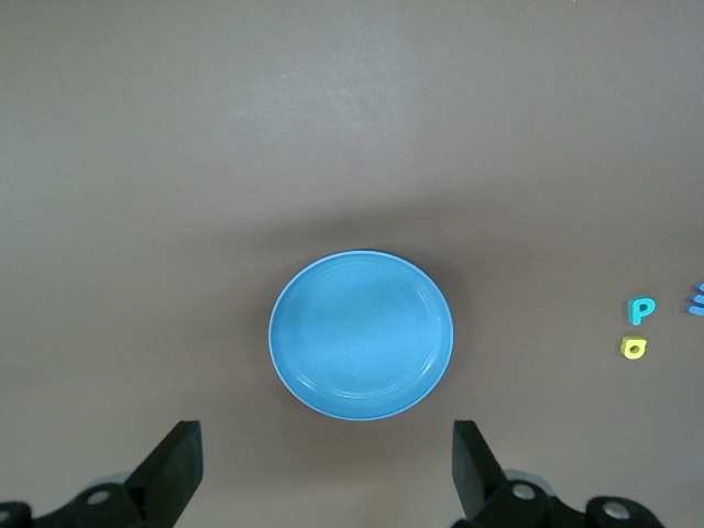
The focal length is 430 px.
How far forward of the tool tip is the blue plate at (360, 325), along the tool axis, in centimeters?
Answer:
around 30.6 centimeters
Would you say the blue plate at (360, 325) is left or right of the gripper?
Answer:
right
